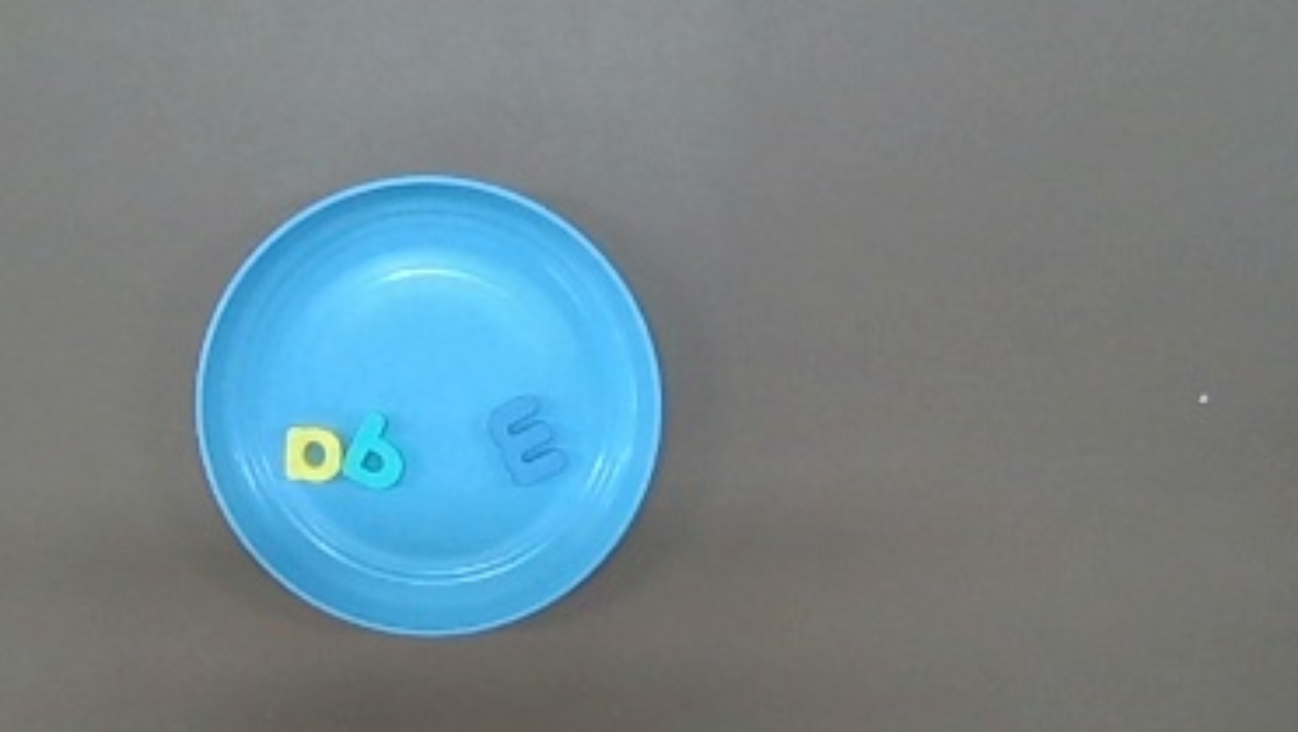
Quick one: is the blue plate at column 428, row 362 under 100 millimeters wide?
no
